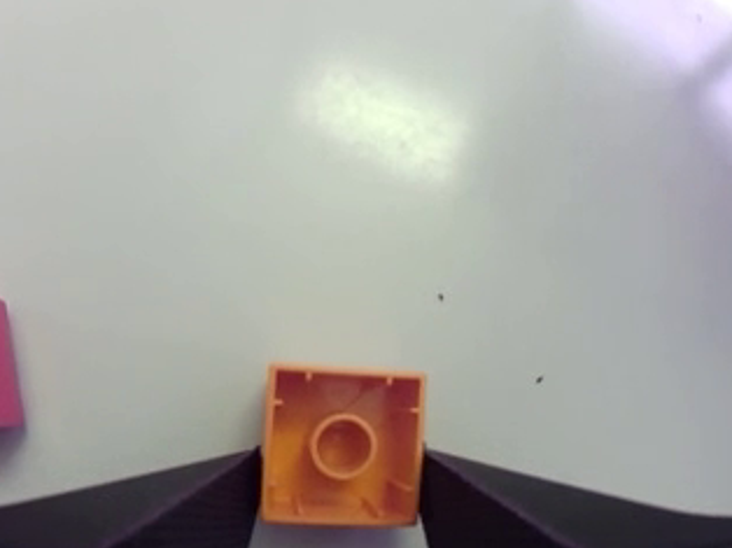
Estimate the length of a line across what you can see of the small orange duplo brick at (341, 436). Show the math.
True span ≈ 2.8 cm
Edge pixels: (338, 526), (344, 372)
Span in the image = √((344 − 338)² + (526 − 372)²) = 154 px
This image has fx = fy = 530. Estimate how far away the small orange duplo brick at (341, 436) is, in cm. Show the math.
Depth = focal length × true span / span in the image = 530 × 2.8 / 154 = 9.6 cm
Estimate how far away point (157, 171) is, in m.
0.13
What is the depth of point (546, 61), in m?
0.15
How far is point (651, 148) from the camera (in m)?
0.15
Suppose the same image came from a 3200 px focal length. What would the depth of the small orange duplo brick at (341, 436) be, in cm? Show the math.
Depth = focal length × true span / span in the image = 3200 × 2.8 / 154 = 58.2 cm
